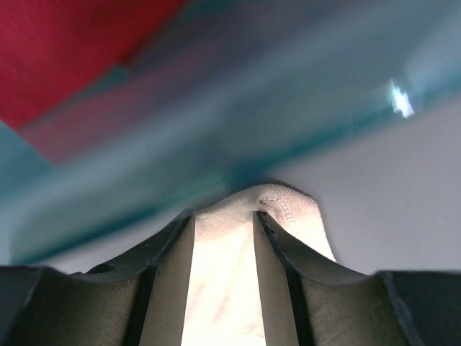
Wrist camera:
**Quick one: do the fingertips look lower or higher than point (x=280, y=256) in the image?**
Higher

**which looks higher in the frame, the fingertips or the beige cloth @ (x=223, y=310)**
The fingertips

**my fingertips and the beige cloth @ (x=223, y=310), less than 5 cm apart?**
No

